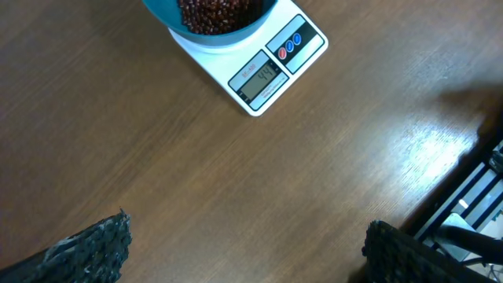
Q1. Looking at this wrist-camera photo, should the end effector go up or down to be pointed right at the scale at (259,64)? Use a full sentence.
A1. From the wrist cam's viewpoint, getting the tool on the scale at (259,64) means going up.

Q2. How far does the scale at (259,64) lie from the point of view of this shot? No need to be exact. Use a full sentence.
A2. Seen from the camera, the scale at (259,64) lies at a depth of 349mm.

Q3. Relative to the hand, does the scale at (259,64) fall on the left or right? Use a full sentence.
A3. To bring the tool in line with the scale at (259,64), nudge it right.

